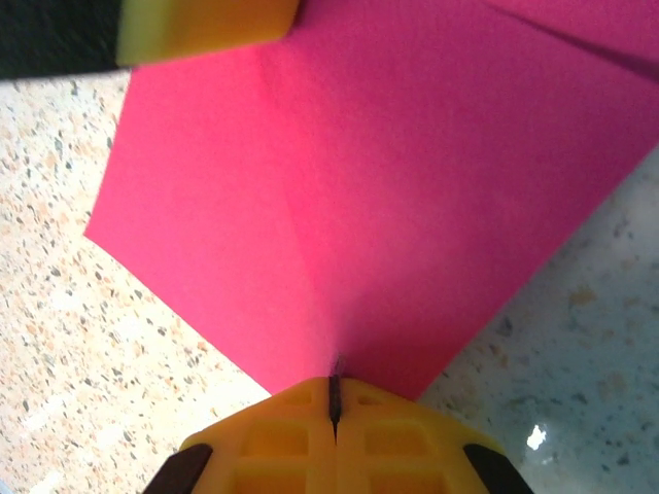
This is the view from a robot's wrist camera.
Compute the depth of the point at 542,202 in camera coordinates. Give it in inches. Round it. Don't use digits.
three inches
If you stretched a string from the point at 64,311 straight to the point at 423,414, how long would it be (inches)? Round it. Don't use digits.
five inches
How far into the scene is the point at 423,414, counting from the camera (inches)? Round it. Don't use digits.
three inches
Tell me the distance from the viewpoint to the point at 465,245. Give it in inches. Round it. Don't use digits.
three inches
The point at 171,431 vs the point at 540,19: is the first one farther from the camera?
yes
